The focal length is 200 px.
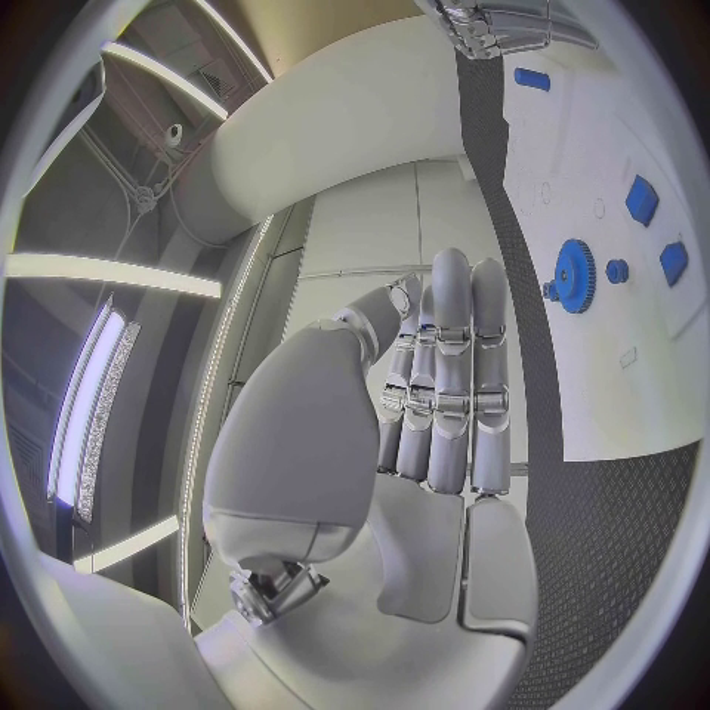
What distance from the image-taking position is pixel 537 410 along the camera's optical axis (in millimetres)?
247

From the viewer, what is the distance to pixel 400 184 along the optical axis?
1220mm

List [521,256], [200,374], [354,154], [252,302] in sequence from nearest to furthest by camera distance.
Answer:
1. [521,256]
2. [354,154]
3. [200,374]
4. [252,302]

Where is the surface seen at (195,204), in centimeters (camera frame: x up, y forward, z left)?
(102.6, 118.4, 137.1)

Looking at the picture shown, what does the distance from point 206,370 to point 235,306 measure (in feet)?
1.74

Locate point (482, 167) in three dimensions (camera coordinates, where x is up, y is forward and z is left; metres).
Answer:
(0.407, 0.389, -0.334)

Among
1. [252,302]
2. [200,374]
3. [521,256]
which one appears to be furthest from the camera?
[252,302]

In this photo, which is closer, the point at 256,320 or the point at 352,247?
the point at 352,247

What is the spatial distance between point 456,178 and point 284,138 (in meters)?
1.15

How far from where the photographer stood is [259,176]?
1.09 meters

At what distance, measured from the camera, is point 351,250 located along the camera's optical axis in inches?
47.62

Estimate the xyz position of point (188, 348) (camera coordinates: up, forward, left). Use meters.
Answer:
(0.062, 1.472, 1.574)

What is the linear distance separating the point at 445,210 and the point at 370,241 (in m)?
0.52

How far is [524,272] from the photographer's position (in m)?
0.27

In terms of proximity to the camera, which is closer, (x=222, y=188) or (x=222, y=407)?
(x=222, y=188)

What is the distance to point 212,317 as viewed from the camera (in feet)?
4.84

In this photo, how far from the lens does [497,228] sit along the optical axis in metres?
0.38

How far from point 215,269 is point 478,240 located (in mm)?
2233

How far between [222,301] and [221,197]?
0.70 metres

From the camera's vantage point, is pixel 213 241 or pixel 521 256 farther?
pixel 213 241

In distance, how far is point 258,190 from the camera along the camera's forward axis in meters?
1.18

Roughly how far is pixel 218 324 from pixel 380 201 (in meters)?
1.50

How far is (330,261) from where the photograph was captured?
124.2cm
